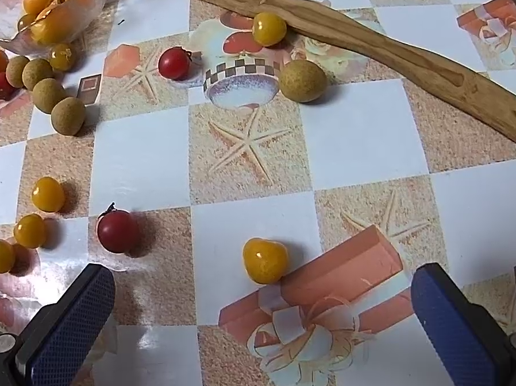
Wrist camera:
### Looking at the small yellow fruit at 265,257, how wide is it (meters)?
0.021 metres wide.

